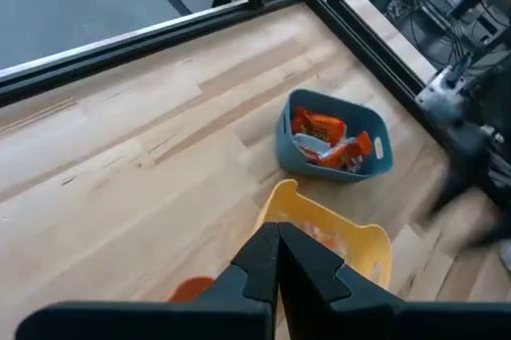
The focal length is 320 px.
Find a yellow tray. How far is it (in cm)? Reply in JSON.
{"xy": [364, 240], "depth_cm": 38.4}
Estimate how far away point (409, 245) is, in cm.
45.6
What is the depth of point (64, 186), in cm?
32.5
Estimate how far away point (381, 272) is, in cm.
36.4
